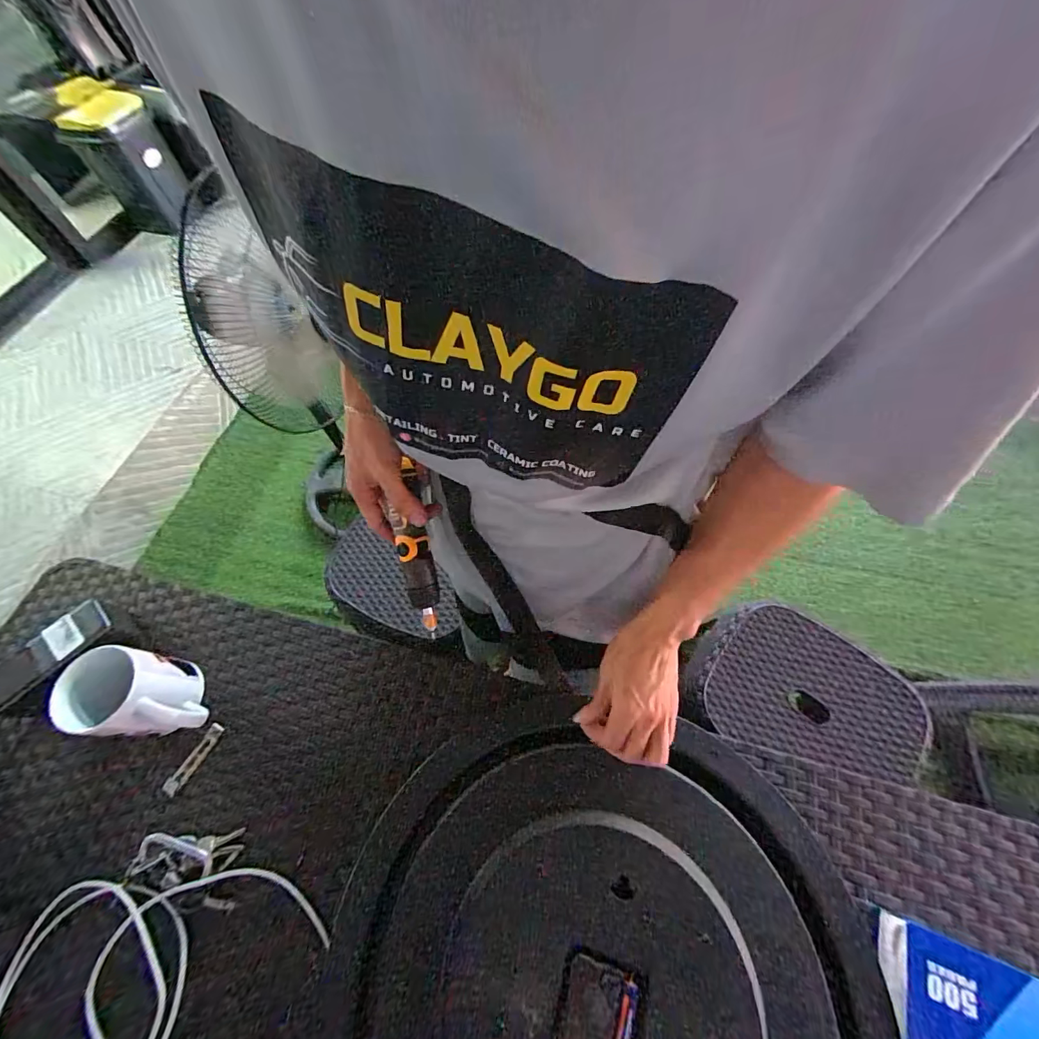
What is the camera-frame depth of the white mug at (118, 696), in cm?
47.1
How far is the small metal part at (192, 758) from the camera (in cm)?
48.4
